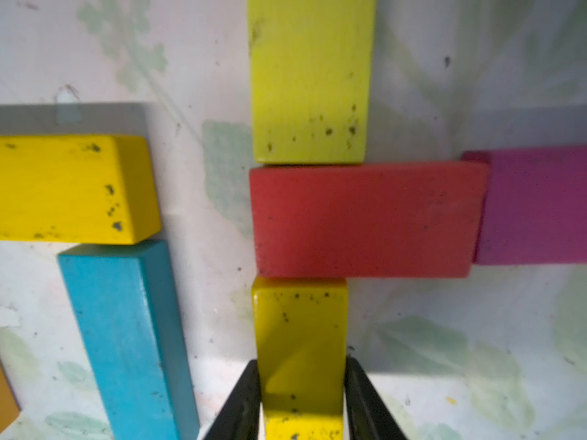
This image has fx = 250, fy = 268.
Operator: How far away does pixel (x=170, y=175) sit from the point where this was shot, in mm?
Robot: Roughly 83 millimetres.
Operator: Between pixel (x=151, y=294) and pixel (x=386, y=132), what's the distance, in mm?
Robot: Roughly 89 millimetres.
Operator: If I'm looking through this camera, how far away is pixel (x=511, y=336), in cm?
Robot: Roughly 8.8 centimetres.
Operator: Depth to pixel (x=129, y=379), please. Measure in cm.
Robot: Roughly 9.1 centimetres.
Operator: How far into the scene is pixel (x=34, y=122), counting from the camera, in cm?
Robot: Roughly 8.2 centimetres.
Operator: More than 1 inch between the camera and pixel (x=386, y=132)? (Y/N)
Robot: Y.
